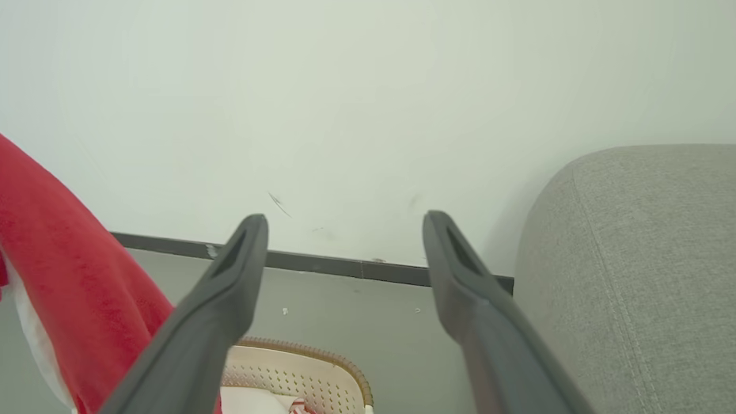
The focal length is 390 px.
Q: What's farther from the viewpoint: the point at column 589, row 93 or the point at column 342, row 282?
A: the point at column 342, row 282
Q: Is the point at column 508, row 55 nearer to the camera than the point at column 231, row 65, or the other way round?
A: the point at column 508, row 55
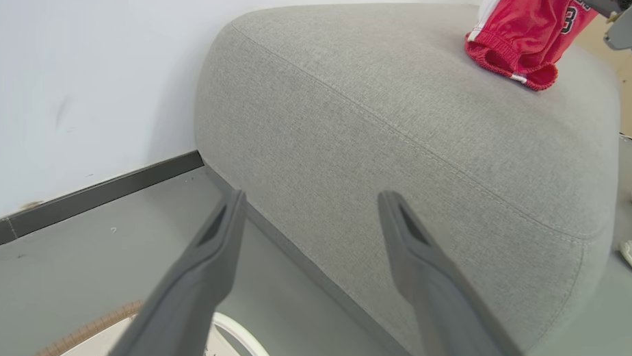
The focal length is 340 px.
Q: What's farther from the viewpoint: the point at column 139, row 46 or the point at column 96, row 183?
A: the point at column 96, row 183
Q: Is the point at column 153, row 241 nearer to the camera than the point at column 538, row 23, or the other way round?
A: the point at column 538, row 23
